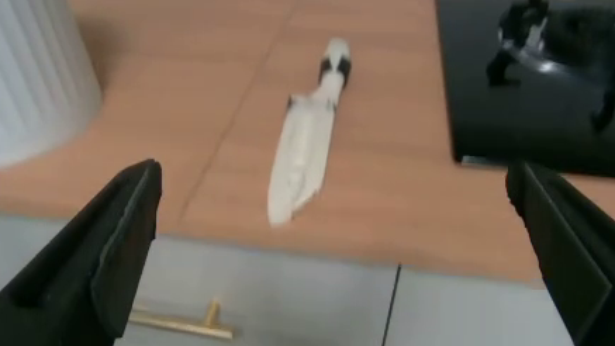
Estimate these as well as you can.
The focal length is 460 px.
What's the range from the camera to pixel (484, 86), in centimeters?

44.2cm

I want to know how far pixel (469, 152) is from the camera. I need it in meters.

0.369m

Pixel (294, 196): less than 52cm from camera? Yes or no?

yes

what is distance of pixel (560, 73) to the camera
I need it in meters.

0.461m

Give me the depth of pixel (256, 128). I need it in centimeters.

39.2cm

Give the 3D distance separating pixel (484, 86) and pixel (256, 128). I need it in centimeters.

22.2cm

